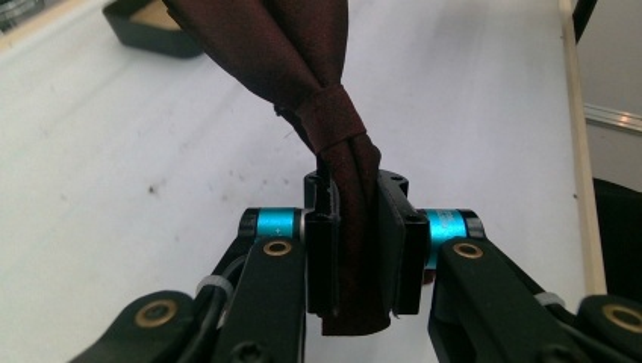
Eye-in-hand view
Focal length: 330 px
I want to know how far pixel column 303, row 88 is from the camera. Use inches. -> 3.4
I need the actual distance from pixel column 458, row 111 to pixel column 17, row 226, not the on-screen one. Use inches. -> 12.3
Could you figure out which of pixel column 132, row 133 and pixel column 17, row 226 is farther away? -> pixel column 132, row 133
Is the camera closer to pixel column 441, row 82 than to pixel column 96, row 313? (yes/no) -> No
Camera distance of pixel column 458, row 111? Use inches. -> 10.2
